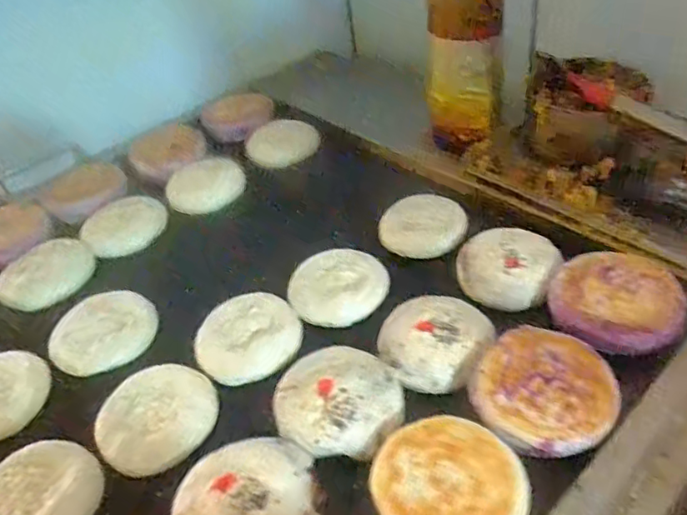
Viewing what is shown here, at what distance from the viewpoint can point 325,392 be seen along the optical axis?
1.561ft

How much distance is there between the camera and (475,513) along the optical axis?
15.21 inches

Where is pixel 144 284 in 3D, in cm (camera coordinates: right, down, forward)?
(-25.3, 3.4, 76.8)

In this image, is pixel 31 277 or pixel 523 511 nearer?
pixel 523 511

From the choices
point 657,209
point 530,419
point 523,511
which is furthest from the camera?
point 657,209

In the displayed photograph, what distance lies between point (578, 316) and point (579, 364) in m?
0.053

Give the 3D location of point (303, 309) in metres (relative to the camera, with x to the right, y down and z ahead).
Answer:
(-0.038, 0.049, 0.564)

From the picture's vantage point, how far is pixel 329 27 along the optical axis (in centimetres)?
111.9

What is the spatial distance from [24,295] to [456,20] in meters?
0.561

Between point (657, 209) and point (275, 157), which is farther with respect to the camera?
point (275, 157)

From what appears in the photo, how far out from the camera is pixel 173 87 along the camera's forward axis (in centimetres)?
102.1

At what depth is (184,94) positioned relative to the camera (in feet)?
3.371

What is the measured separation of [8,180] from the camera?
84.4cm

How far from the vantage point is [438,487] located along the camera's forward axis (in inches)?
15.95

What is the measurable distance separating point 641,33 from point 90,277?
33.64 inches

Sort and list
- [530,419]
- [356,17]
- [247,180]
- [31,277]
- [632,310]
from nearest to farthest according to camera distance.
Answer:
[530,419] < [632,310] < [31,277] < [247,180] < [356,17]

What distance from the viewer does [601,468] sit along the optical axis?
407 millimetres

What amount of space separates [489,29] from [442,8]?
73 mm

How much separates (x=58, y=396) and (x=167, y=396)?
122 millimetres

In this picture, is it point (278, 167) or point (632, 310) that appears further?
point (278, 167)

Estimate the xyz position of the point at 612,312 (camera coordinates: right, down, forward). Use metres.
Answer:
(0.229, 0.047, 0.488)

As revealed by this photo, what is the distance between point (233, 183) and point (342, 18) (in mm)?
496

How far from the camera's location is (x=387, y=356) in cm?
50.8
